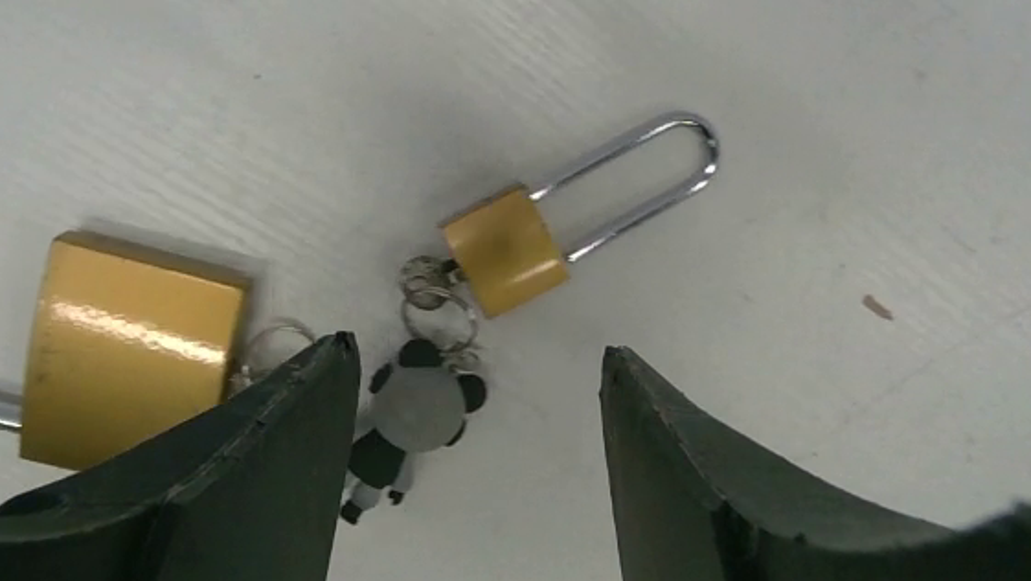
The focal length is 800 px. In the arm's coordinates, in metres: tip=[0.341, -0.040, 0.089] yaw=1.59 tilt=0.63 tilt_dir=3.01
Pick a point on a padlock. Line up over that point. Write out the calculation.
Padlock: at (515, 265)
Where the gripper would land: (457, 264)
Gap right in the image: about 0.016 m
Gap up in the image: about 0.000 m
Image right, in the arm's axes = (cos(yaw), sin(yaw)) = (cos(1.59), sin(1.59)) = (-0.019, 1.000)
Image up, in the arm's axes = (-sin(yaw), cos(yaw)) = (-1.000, -0.019)
Move = gap right * image right + gap up * image up = 0.016 * (-0.019, 1.000) + 0.000 * (-1.000, -0.019) = (0.000, 0.016) m
Target = tip + move = (0.341, -0.040) + (0.000, 0.016) = (0.341, -0.024) m
Distance to move = sqrt(0.000^2 + 0.016^2) = 0.016 m
Lined up before moving (within 0.02 m)? 0.016 < 0.02, so yes
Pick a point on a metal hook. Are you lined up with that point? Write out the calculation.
Metal hook: at (677, 120)
Where the gripper would land: (457, 264)
Gap right in the image: about 0.062 m
Gap up in the image: about 0.038 m
Image right, in the arm's axes = (cos(yaw), sin(yaw)) = (cos(1.59), sin(1.59)) = (-0.019, 1.000)
Image up, in the arm's axes = (-sin(yaw), cos(yaw)) = (-1.000, -0.019)
Move = gap right * image right + gap up * image up = 0.062 * (-0.019, 1.000) + 0.038 * (-1.000, -0.019) = (-0.039, 0.061) m
Target = tip + move = (0.341, -0.040) + (-0.039, 0.061) = (0.302, 0.021) m
Distance to move = sqrt((-0.039)^2 + 0.061^2) = 0.072 m
Lined up (within 0.02 m)? 0.072 >= 0.02, so no
